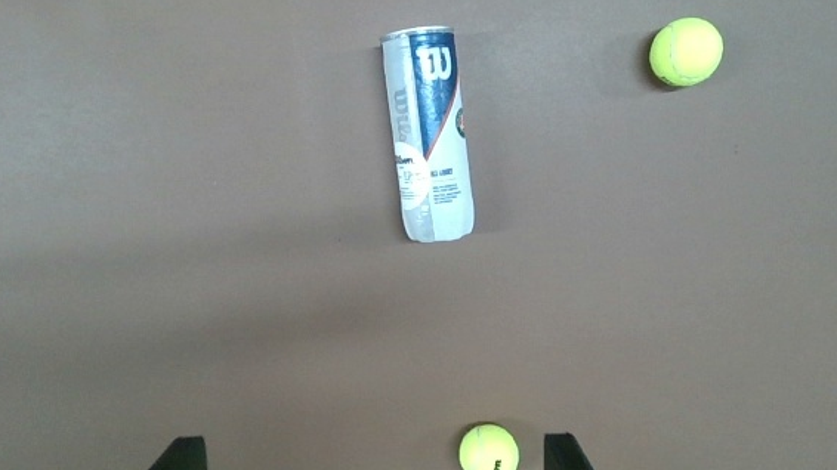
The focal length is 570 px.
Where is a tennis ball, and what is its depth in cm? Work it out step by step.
Position in the image: (685, 55)
Edge pixels: (686, 18), (686, 84)
Apparent span = 84 - 18 = 66 px
Real span: about 6.3 cm
Depth = focal length * real span / apparent span = 570 * 6.3 / 66 = 54.4 cm
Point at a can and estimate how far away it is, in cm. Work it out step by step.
Position in the image: (422, 79)
Edge pixels: (416, 29), (442, 240)
Apparent span = sqrt((442 - 416)^2 + (240 - 29)^2) = 213 px
Real span: about 20.6 cm
Depth = focal length * real span / apparent span = 570 * 20.6 / 213 = 55.1 cm
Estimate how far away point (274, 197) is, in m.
0.65
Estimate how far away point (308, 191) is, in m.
0.64
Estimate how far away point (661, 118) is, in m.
0.62
